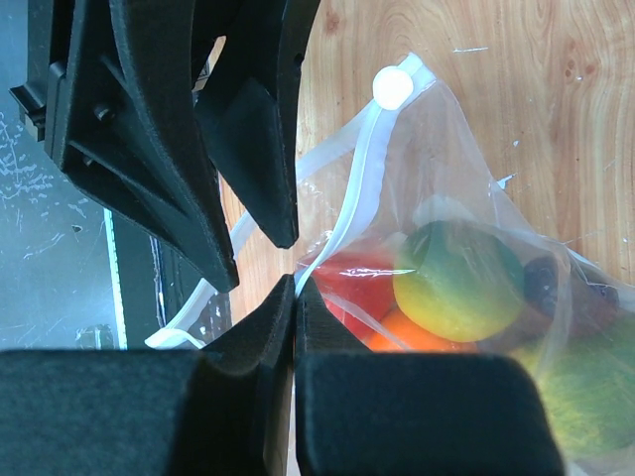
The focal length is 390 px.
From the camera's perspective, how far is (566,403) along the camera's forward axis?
0.208 m

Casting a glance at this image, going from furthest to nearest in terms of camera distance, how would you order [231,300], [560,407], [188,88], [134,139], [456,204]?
1. [231,300]
2. [456,204]
3. [560,407]
4. [134,139]
5. [188,88]

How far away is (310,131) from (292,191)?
0.511 feet

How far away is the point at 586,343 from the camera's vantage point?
0.709ft

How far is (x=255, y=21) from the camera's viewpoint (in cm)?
13.1

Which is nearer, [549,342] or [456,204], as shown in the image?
[549,342]

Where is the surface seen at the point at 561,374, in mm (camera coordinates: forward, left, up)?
(212, -137, -77)

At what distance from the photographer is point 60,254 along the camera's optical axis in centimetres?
42.4

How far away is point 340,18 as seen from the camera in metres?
0.291

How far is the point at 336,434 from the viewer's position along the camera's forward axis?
0.029 m

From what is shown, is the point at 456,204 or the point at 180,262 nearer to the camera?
the point at 456,204

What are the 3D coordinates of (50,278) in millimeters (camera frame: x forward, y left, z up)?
(434, 301, -49)

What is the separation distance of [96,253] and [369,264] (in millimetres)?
308

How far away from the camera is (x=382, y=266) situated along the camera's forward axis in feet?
0.789

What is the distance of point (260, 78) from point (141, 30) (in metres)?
0.060

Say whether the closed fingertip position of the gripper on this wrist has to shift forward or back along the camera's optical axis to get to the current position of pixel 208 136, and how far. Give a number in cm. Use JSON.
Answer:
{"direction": "forward", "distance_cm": 2.2}

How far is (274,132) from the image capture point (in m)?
0.150

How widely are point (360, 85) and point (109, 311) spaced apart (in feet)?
1.104

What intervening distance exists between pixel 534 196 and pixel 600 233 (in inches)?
1.77

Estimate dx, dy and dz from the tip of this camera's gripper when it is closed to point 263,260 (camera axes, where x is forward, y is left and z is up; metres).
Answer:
(0.185, 0.038, -0.002)

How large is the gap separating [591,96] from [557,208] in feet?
0.235

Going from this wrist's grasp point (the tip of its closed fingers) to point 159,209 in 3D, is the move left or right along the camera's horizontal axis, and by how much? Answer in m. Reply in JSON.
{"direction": "left", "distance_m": 0.053}

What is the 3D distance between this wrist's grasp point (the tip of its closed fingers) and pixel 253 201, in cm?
4.9

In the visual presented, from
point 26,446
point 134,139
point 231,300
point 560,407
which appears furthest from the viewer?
point 231,300

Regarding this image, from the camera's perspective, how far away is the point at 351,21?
0.288m

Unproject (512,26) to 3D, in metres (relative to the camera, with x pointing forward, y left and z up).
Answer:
(0.250, -0.130, 0.137)

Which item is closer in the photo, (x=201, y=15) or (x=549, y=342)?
(x=201, y=15)
